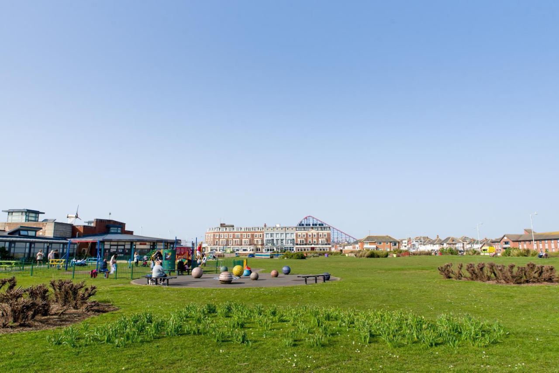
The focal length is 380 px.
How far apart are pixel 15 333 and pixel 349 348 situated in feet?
33.5

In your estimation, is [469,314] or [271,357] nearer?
[271,357]

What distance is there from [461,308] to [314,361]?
406 inches

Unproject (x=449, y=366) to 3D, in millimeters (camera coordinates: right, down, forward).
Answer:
(4021, 4249, 8883)

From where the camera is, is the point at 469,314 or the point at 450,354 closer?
the point at 450,354

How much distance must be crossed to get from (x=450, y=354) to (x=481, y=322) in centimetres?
412

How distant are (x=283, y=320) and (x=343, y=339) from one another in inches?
123

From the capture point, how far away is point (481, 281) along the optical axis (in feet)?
86.1

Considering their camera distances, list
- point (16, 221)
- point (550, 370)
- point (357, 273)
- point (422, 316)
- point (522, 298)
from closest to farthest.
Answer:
1. point (550, 370)
2. point (422, 316)
3. point (522, 298)
4. point (357, 273)
5. point (16, 221)

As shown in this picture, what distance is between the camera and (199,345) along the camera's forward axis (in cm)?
1047

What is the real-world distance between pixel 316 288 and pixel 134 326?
13422 millimetres

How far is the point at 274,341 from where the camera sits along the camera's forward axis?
10.9m

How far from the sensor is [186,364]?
8914 mm

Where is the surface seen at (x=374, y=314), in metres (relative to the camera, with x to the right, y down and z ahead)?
(3.56, 4.81, 14.10)

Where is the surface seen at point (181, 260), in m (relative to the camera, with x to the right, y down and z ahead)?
(-9.08, 6.85, 34.78)

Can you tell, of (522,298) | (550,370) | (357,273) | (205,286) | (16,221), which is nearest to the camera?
(550,370)

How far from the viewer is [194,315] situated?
14117mm

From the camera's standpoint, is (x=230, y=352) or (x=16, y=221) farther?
(x=16, y=221)

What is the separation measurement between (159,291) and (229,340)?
493 inches

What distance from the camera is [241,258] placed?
7175 cm

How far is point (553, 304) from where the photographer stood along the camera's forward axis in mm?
17469

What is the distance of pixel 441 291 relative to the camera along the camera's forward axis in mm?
21859

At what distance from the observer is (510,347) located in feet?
34.2
